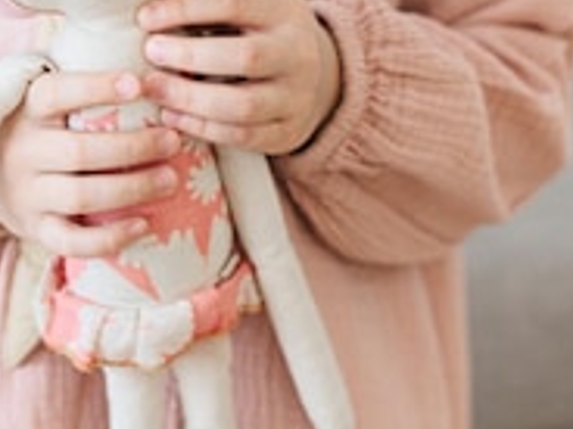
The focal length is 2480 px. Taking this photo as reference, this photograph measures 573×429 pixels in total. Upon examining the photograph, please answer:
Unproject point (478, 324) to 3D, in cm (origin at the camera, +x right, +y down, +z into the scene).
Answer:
(13, 8, 174)

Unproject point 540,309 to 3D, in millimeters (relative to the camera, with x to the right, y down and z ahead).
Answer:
(178, 67, 1772)

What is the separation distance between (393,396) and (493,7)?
178 mm

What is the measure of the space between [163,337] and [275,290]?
53 mm

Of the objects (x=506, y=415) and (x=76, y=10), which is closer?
(x=76, y=10)

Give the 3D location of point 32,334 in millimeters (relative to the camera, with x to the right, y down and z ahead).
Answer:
(-104, 49, 1013)

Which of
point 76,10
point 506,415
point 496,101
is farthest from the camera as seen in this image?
point 506,415

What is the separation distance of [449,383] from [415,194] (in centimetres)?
13

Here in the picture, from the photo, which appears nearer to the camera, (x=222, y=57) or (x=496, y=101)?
(x=222, y=57)

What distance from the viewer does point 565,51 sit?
3.69ft

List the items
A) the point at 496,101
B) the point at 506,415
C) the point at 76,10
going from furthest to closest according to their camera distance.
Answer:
the point at 506,415 > the point at 496,101 > the point at 76,10

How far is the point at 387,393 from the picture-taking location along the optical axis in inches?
42.6

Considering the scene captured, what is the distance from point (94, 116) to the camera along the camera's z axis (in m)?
0.92

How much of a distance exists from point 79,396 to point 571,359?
0.81 meters

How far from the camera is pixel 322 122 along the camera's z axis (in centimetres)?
99

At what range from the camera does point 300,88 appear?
3.13ft

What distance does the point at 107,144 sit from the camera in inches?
36.0

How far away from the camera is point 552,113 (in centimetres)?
111

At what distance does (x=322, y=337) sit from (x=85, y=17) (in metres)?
0.16

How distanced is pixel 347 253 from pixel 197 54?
0.62 ft

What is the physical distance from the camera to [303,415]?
41.2 inches

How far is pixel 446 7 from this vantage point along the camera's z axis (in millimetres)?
1114
